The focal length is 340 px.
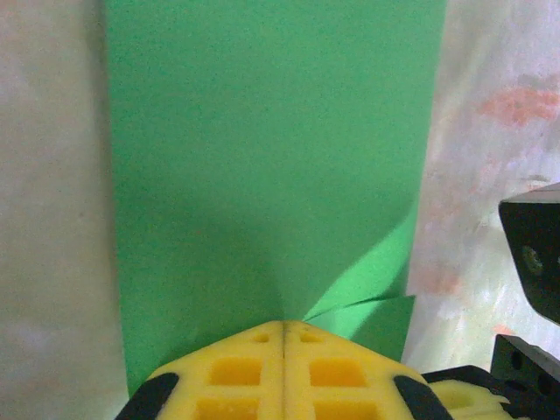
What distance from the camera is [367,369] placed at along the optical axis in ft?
0.216

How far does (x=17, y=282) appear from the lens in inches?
2.17

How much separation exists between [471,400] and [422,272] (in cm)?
5.3

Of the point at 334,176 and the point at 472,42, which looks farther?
the point at 472,42

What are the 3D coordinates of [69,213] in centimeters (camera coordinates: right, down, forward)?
(-3.6, 0.1, 5.8)

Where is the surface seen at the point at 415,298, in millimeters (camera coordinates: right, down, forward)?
(58, 38, 147)

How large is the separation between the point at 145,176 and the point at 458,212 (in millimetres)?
149

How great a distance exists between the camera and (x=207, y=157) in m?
0.073

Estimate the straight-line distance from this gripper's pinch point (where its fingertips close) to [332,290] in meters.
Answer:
0.020

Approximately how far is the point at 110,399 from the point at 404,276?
10.9 centimetres

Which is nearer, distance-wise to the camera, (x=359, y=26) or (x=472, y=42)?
(x=359, y=26)

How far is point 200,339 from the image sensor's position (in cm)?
7.9

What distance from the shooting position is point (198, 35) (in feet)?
0.223

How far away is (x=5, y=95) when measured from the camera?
51 mm

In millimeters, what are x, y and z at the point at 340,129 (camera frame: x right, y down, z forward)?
(18, -24, 100)

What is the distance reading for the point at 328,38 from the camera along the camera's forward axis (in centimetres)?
9.1

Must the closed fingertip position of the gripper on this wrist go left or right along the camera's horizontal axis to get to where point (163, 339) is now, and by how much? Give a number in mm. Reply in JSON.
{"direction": "left", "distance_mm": 26}

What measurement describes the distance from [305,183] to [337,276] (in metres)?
0.034

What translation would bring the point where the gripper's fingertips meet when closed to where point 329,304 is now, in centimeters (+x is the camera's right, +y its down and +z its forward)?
(1.4, 0.0, 1.3)

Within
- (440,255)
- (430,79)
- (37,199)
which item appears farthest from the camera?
(440,255)

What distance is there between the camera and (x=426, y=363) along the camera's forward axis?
166 mm

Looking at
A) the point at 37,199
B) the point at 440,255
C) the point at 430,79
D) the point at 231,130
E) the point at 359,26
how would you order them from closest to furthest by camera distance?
1. the point at 37,199
2. the point at 231,130
3. the point at 359,26
4. the point at 430,79
5. the point at 440,255

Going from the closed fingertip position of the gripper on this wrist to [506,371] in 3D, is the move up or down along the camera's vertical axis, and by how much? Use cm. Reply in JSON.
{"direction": "down", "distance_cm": 3.5}

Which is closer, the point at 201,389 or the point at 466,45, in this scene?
the point at 201,389

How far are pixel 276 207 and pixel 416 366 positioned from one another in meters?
0.120

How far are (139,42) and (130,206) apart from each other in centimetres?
3.0

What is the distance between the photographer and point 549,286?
0.110 metres
